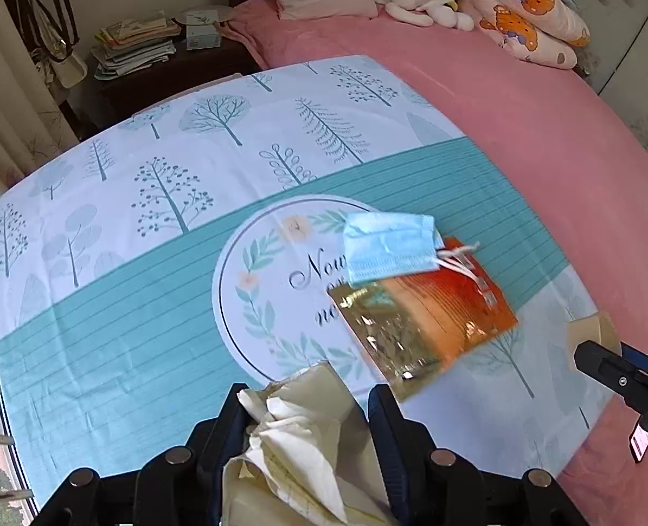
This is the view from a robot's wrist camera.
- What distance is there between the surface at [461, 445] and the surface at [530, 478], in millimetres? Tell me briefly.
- Somewhere around 224 millimetres.
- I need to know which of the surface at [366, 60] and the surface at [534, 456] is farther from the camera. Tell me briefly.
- I'd go with the surface at [366, 60].
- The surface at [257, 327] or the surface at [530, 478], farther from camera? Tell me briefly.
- the surface at [257, 327]
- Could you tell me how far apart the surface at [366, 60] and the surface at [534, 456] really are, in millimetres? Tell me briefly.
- That's roughly 625 millimetres.
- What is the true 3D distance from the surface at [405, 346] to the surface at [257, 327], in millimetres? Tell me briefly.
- Around 124 millimetres, point to point.
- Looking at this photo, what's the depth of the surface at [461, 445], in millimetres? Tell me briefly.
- Approximately 243 millimetres.
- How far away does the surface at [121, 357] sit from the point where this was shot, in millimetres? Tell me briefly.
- Depth: 244 millimetres.
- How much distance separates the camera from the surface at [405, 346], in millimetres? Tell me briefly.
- About 261 millimetres.
